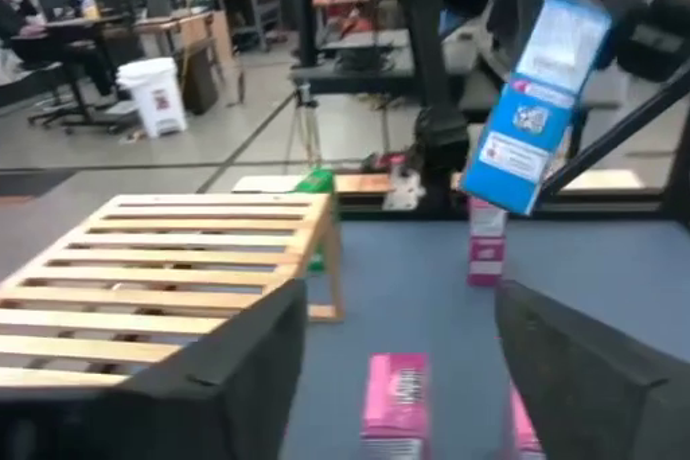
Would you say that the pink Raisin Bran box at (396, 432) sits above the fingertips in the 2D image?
no
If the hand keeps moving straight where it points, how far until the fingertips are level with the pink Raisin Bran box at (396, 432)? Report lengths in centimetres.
11.7 cm
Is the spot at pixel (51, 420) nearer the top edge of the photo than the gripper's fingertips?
no
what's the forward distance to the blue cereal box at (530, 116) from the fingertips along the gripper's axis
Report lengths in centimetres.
15.0 cm
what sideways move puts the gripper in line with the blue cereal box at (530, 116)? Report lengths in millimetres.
82 mm to the right
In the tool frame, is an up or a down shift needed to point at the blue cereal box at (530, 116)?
up
